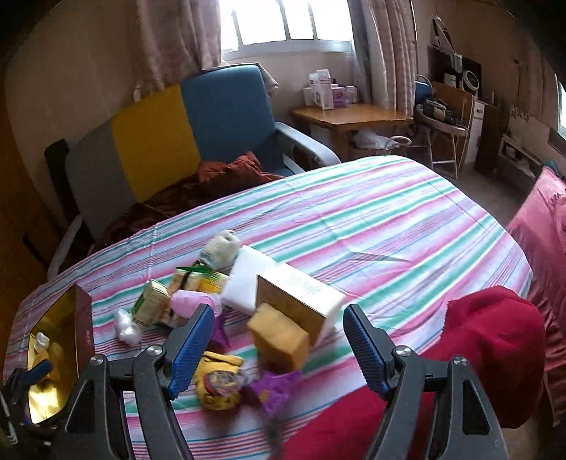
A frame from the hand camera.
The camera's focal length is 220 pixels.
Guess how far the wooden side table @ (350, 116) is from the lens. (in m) 0.824 meters.
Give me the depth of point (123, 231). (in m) 0.624 meters.
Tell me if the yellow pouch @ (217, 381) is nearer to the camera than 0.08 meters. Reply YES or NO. NO.
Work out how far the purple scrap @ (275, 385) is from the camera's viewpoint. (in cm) 17.9 centimeters.
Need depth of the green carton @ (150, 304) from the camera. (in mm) 271 millimeters.
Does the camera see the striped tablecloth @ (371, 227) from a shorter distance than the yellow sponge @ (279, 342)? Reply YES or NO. NO.
